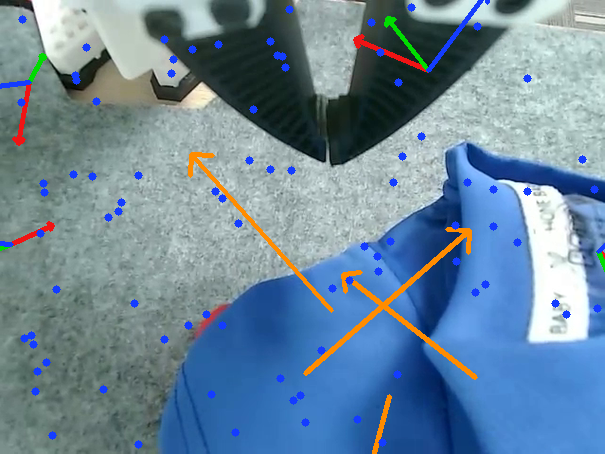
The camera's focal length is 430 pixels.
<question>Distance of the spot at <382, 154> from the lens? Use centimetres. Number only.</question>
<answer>23</answer>
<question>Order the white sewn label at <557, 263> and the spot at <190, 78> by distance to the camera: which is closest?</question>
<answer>white sewn label at <557, 263></answer>
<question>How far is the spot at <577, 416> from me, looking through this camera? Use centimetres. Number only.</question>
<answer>7</answer>
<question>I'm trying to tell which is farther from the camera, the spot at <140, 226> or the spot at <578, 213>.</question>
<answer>spot at <140, 226></answer>
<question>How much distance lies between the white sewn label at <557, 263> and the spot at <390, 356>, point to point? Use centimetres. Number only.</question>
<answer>5</answer>
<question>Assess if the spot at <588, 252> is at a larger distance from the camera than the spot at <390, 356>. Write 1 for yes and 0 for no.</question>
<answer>0</answer>
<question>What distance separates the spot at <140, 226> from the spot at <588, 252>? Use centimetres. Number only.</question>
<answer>18</answer>
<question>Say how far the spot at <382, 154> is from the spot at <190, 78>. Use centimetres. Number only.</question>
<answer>11</answer>
